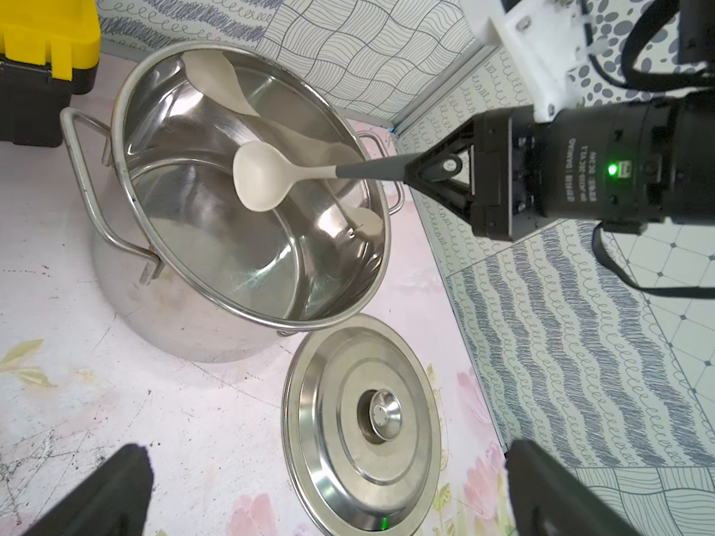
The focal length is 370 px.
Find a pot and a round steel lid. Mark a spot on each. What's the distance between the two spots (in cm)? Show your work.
Pot: at (296, 268), depth ≈ 51.1 cm
Round steel lid: at (359, 402), depth ≈ 47.8 cm
Gap across the image ≈ 18.0 cm
Depth gap = 51.1 - 47.8 = 3.3 cm
Distance = sqrt(gap across the image^2 + depth gap^2) = sqrt(18.0^2 + 3.3^2) = 18.3 cm
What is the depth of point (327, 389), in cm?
46.1
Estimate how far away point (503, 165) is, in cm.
19.3
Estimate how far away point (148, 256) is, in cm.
24.2
